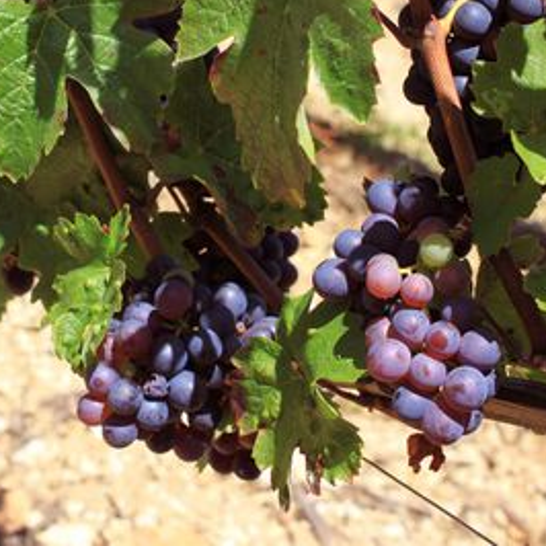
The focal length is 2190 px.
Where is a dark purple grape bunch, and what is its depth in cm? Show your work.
Location: (415, 306)
Endpoints: (378, 181), (456, 440)
Size in pixels = sqrt((456 - 378)^2 + (440 - 181)^2) = 270 px
True size ≈ 10.3 cm
Distance = focal length * true size / size in pixels = 2190 * 10.3 / 270 = 83.5 cm
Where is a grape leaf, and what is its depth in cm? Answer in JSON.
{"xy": [274, 33], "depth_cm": 84.5}
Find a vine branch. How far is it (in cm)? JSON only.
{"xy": [89, 111], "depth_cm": 95.2}
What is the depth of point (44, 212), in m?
1.037
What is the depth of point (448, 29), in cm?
86.6
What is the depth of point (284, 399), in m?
0.878
